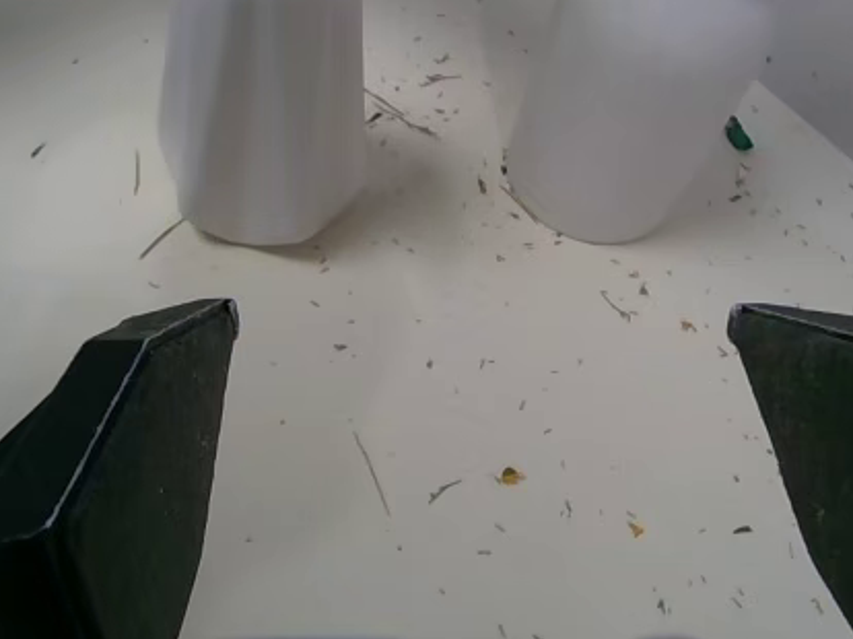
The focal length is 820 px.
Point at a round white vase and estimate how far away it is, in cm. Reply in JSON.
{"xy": [664, 19], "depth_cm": 26.5}
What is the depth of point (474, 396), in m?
0.29
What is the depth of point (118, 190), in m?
0.32
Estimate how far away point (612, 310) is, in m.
0.33
